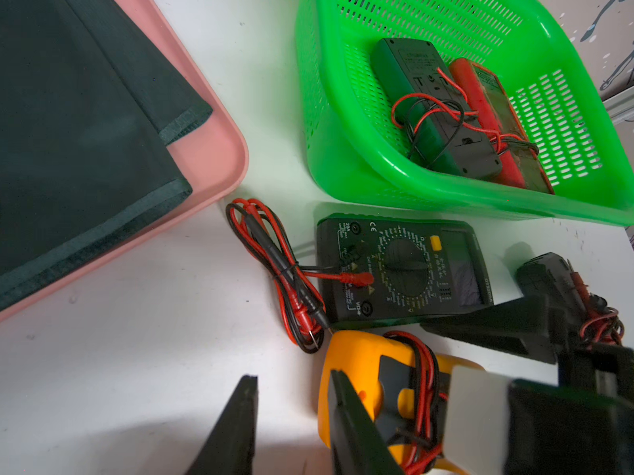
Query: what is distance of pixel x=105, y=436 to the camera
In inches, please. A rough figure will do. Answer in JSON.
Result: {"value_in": 5}
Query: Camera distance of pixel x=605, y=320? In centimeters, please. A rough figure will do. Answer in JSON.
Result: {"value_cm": 29}
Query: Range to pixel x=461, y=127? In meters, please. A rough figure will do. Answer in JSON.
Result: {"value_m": 0.25}
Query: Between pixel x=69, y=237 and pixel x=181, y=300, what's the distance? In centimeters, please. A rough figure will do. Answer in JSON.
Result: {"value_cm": 7}
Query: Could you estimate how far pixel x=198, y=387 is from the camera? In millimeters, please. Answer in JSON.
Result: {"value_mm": 150}
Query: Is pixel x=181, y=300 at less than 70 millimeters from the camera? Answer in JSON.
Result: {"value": false}
